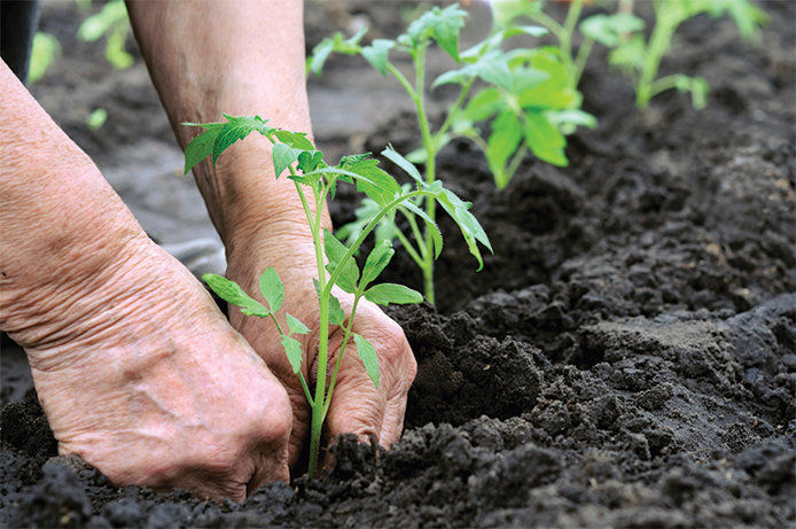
The distance between the camera and the plant stem at (x=428, y=171) comes out to 70.7 centimetres.
In the real scene, the plant stem at (x=428, y=171) and the small green sprout at (x=329, y=246) are separated by 19.6 centimetres, point to point.
The breadth of the plant stem at (x=428, y=171) is about 0.6 centimetres.
The estimated width of the small green sprout at (x=329, y=246) is 12.3 centimetres.
The estimate for the length of the plant stem at (x=428, y=171) is 15.5 centimetres.
The small green sprout at (x=329, y=246) lies at roughly 52.3 centimetres from the camera.
